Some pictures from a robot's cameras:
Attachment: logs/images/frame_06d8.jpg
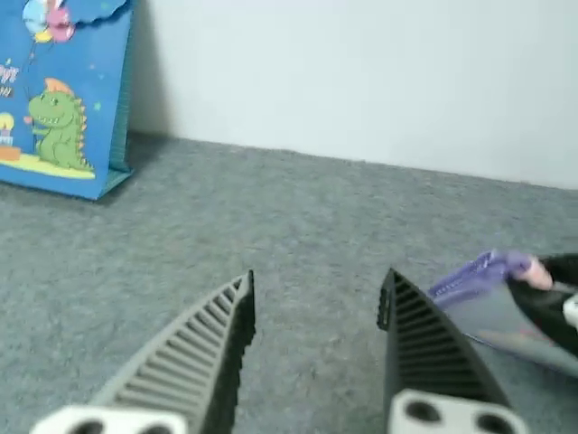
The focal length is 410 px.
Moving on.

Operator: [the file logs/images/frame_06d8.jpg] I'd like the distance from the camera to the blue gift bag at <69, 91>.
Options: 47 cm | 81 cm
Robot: 47 cm
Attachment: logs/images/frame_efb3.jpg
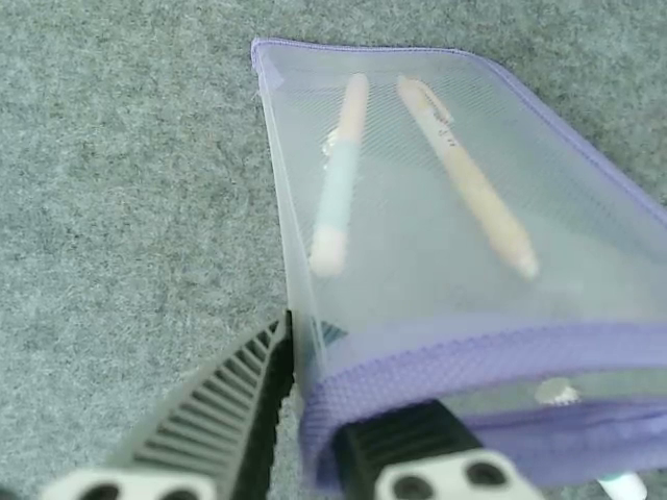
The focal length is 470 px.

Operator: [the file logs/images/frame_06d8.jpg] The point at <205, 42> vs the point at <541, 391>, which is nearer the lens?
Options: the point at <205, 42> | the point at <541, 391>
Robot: the point at <541, 391>
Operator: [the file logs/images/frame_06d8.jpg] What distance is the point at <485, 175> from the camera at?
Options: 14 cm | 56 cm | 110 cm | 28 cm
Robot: 56 cm
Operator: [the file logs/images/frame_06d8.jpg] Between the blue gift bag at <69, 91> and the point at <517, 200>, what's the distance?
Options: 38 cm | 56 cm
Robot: 56 cm
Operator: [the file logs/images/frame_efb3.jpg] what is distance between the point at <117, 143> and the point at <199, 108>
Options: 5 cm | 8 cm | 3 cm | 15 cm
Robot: 5 cm
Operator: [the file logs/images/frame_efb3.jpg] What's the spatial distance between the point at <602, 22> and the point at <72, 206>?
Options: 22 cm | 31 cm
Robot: 31 cm
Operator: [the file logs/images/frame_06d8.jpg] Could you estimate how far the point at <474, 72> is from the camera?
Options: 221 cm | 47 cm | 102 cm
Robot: 47 cm
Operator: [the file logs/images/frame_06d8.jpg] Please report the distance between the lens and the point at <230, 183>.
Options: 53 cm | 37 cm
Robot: 53 cm
